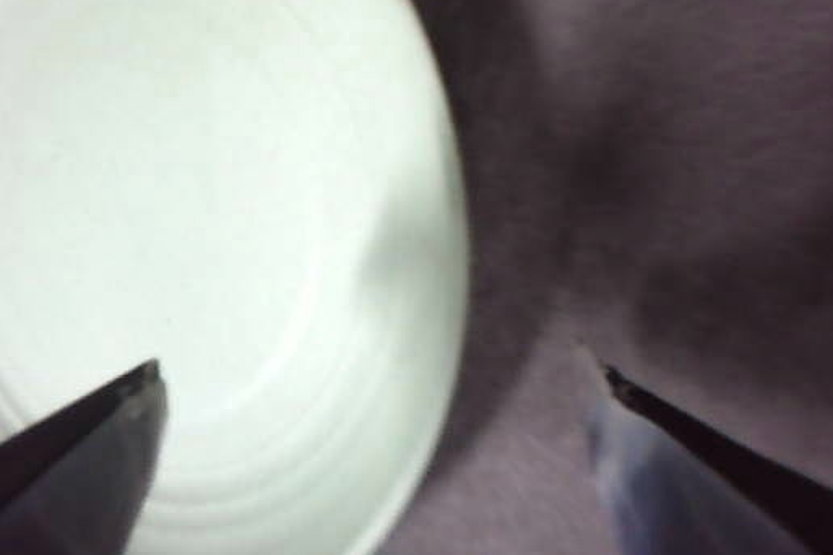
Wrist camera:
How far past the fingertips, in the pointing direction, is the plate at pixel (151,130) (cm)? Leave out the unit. 5.9
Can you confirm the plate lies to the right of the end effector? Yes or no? no
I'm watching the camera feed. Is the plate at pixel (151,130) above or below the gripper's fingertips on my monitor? above
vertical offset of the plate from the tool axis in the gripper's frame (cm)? up 3.3
